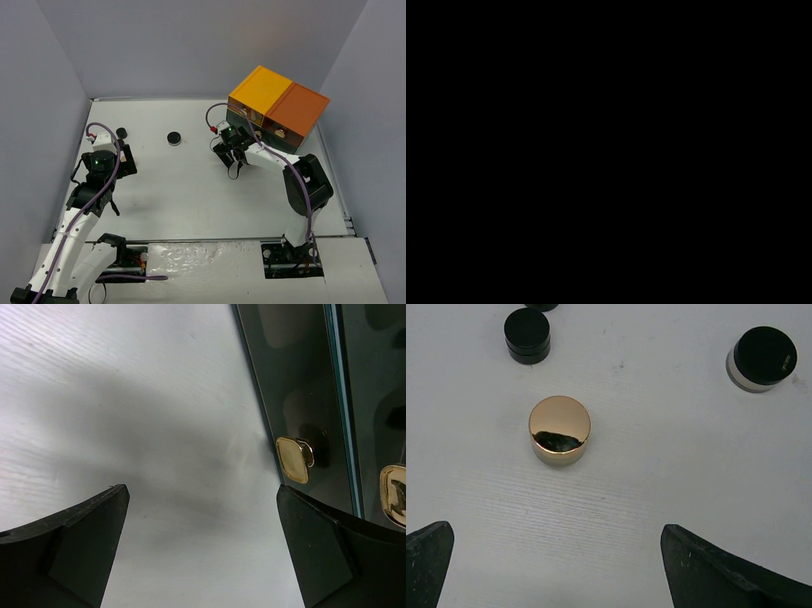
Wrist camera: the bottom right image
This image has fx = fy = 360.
Determine whether the gripper is lined up with the compact seen at (560, 429) to a tolerance of 4.7 centimetres. Nope
How far does the hand need to go straight ahead to be even with the black jar seen at (527, 335)? Reply in plain English. The axial distance from the jaws to the black jar seen at (527, 335) is 25.0 centimetres.
The distance from the gripper fingertips to the pale jar seen at (762, 356) is what? Reply in plain English. Measured at the fingertips, my distance to the pale jar seen at (762, 356) is 32.1 centimetres.
How much reach is still needed along the approach axis to get level with the compact seen at (560, 429)? Reply in plain English. Only counting the approach direction, the compact seen at (560, 429) is forward of the fingertip plane by 15.5 centimetres.
